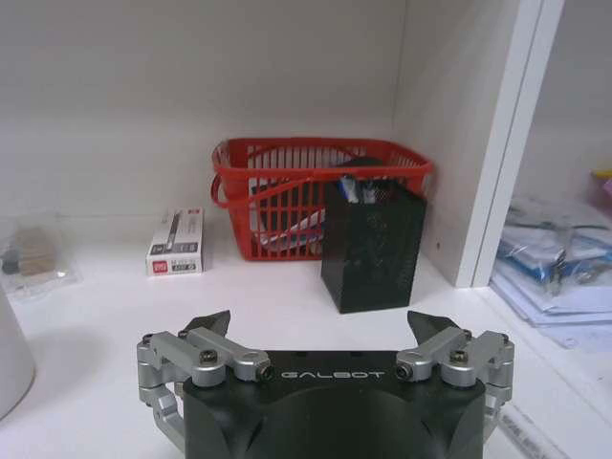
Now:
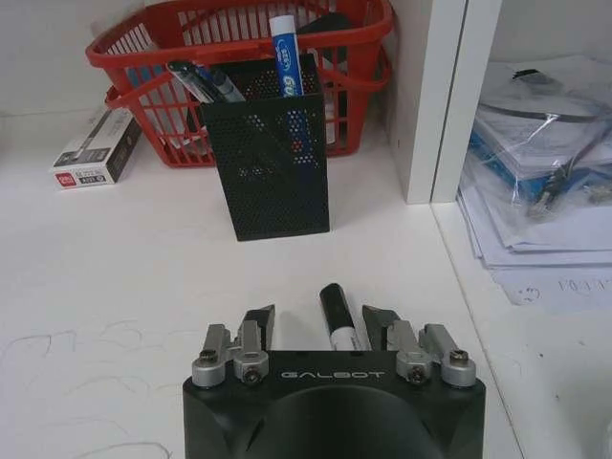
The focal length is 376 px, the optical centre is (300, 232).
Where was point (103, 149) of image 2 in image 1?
[191, 243]
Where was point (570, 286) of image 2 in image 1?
[594, 336]
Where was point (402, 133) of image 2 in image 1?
[443, 236]
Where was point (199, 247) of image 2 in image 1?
[307, 318]
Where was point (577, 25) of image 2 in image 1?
[518, 177]
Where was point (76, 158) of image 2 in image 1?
[169, 249]
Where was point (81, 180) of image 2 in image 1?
[173, 267]
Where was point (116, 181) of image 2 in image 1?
[203, 270]
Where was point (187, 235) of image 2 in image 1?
[293, 310]
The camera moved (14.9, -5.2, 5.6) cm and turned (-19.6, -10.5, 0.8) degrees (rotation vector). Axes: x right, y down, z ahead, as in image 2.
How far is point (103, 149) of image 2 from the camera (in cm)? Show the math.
Match in image 1: (191, 243)
Lens distortion: small
Corrected for the turn = (191, 243) rotated by (19.6, 10.5, -0.8) degrees = (259, 113)
Parallax in x = 259 − 103 = 156 px
Pixels from centre = 259 − 300 = -41 px
Depth = (focal length × move right − pixels from centre × move ahead) ÷ parallax = (376 × 14.9 − (-41) × 5.6) ÷ 156 = (5602.4 − (-229.6)) ÷ 156 = 5832 ÷ 156 = 37.4 cm
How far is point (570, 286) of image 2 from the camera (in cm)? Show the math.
Match in image 1: (594, 336)
Lens distortion: small
Corrected for the turn = (594, 336) rotated by (19.6, 10.5, -0.8) degrees = (711, 206)
Parallax in x = 711 − 570 = 141 px
Pixels from centre = 711 − 300 = 411 px
Depth = (focal length × move right − pixels from centre × move ahead) ÷ parallax = (376 × 14.9 − 411 × 5.6) ÷ 141 = (5602.4 − 2301.6) ÷ 141 = 3300.8 ÷ 141 = 23.4 cm
